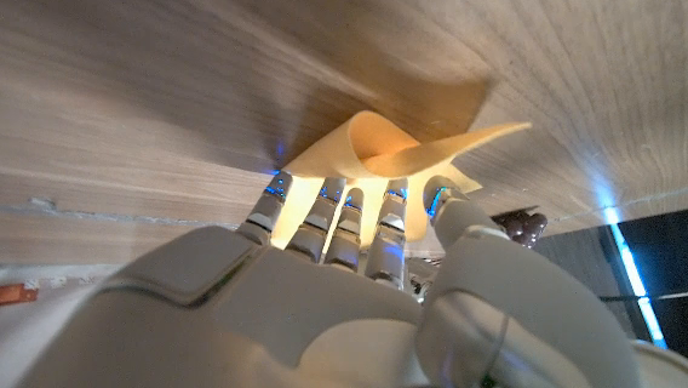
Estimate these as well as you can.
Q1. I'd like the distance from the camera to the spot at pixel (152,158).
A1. 5.1 inches, roughly.

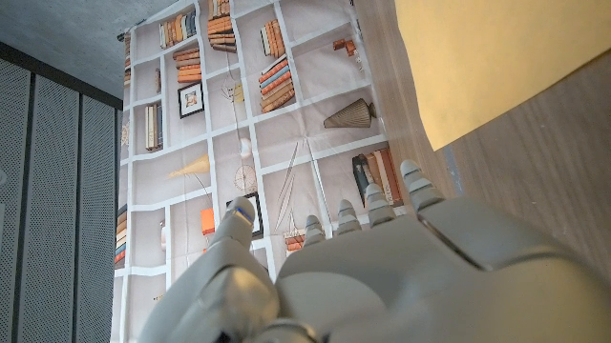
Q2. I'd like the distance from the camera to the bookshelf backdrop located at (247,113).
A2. 24.2 inches, roughly.

